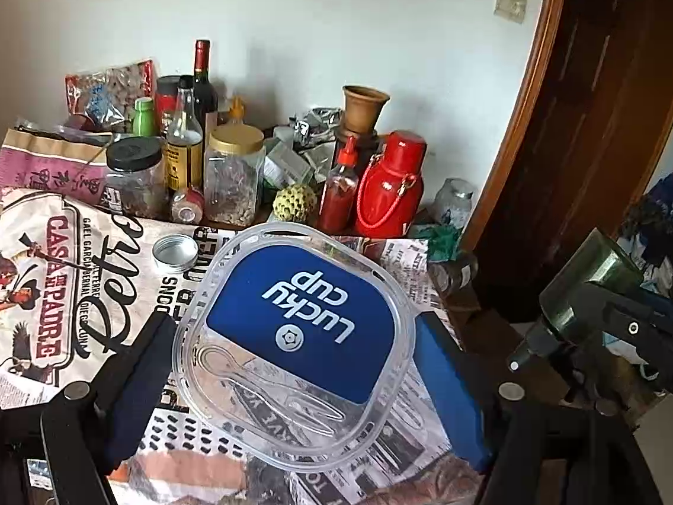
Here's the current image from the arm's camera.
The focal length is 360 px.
Which side edge of the image, left or right, would the round silver tin lid reach if pushed sideways along the longest route out?
A) right B) left
Answer:
A)
With x increasing rightward, is the step dx from the round silver tin lid to the image centre positive?
A) yes B) no
Answer:
A)
